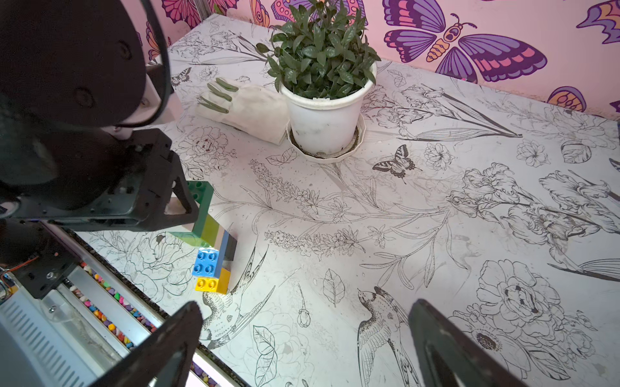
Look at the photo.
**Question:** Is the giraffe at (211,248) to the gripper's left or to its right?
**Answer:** left

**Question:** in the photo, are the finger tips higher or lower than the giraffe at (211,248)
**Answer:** lower

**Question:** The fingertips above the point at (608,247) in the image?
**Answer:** no

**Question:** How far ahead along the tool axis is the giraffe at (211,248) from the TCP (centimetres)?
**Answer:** 17.6

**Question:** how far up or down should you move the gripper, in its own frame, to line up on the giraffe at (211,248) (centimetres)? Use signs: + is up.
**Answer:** -11.8

